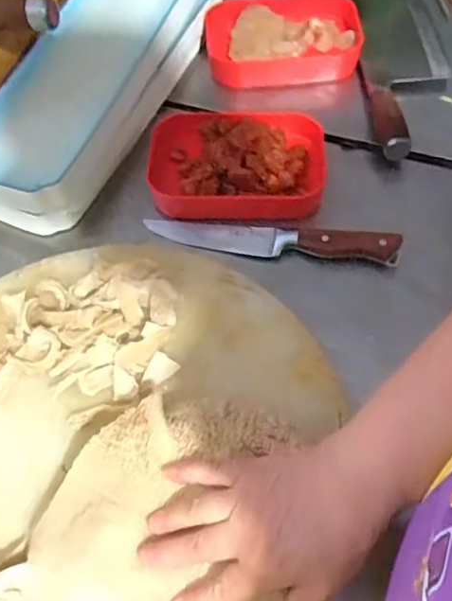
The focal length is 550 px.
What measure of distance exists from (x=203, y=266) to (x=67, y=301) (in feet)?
0.44

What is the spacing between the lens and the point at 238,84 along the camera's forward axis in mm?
722

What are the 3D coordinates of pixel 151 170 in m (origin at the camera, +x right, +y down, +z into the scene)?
(-0.079, -0.136, 0.595)

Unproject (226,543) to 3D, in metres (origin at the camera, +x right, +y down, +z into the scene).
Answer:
(0.001, 0.158, 0.350)

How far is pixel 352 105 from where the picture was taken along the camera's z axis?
0.72 m

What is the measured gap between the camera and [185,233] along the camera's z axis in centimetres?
60.5

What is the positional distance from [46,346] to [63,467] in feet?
0.35

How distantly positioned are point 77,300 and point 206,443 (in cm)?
19.9

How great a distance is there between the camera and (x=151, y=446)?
1.337ft

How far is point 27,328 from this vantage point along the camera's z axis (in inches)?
19.65

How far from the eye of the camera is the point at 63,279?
535 millimetres

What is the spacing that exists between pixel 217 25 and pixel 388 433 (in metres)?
0.62

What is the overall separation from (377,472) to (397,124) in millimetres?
469

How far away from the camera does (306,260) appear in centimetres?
57.8

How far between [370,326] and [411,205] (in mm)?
200

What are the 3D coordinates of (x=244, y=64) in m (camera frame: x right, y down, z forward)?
(0.024, -0.291, 0.704)

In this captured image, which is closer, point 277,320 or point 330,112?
point 277,320

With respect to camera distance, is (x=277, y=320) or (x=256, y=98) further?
(x=256, y=98)

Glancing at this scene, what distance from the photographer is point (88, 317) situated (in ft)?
1.62

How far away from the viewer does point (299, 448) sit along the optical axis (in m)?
0.40

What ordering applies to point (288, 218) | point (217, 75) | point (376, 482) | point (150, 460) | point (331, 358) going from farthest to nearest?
point (217, 75) → point (288, 218) → point (331, 358) → point (150, 460) → point (376, 482)

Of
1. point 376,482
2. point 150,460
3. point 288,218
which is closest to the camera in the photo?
point 376,482

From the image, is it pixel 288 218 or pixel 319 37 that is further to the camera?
pixel 319 37
